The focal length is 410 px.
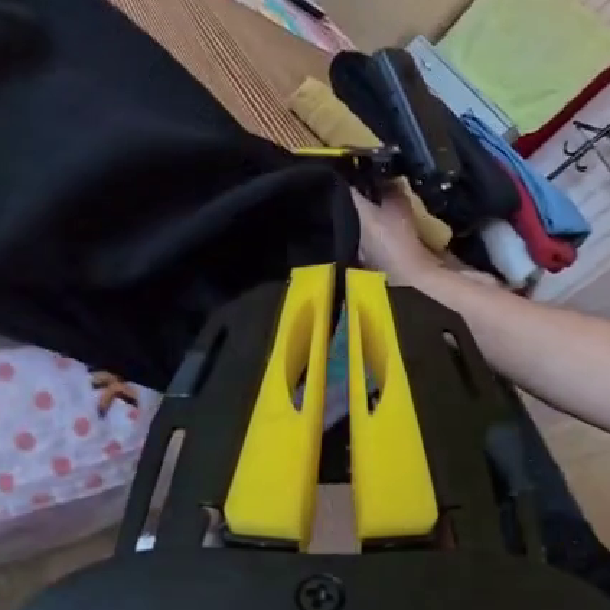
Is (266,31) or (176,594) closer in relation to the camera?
(176,594)

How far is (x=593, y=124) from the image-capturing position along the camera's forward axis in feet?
6.226

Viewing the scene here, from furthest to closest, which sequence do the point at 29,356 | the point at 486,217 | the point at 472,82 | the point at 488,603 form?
the point at 472,82 > the point at 486,217 > the point at 29,356 > the point at 488,603

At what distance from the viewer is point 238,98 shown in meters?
0.520

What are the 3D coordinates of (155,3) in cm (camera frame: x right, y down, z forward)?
(-26.2, -49.5, 54.2)

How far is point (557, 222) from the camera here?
687 millimetres

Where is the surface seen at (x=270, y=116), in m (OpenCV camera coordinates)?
(-0.054, -0.274, 0.556)

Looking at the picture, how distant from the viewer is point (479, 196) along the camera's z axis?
0.609m

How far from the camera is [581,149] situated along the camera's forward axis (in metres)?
1.925

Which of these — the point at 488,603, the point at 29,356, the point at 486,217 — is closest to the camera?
the point at 488,603

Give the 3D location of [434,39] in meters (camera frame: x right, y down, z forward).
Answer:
(0.821, -1.717, 2.207)

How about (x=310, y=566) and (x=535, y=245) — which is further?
(x=535, y=245)

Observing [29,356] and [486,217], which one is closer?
[29,356]

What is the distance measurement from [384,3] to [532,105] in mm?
1034

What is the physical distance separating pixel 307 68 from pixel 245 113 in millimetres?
477

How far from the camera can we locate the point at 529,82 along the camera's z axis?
1.907 m

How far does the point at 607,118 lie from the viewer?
1.836 meters

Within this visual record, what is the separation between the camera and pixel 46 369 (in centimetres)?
17.9

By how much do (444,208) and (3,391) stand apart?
0.623 m

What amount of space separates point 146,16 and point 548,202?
0.786 meters

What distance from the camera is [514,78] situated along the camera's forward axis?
1953 mm

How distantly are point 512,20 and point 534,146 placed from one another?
2.604 ft

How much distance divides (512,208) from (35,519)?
762 mm
